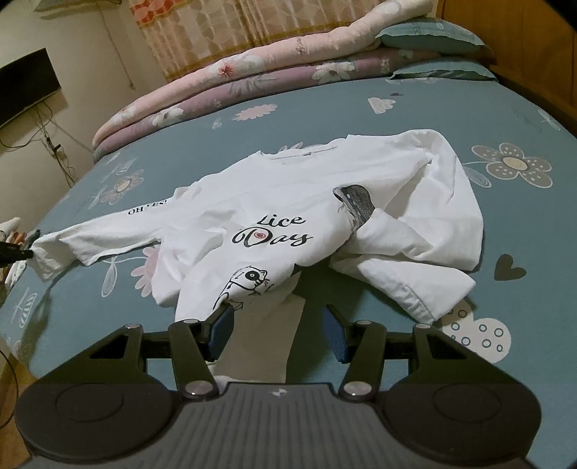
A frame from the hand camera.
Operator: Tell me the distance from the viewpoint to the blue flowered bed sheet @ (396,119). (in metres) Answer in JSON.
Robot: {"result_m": 0.501}
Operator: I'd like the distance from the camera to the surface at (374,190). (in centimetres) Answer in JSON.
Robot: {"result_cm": 29.7}
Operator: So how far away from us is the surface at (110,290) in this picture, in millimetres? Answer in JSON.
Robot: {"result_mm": 376}
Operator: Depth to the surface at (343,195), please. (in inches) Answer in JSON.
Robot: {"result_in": 10.0}
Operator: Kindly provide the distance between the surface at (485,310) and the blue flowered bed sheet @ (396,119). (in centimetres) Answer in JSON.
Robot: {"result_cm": 46.1}
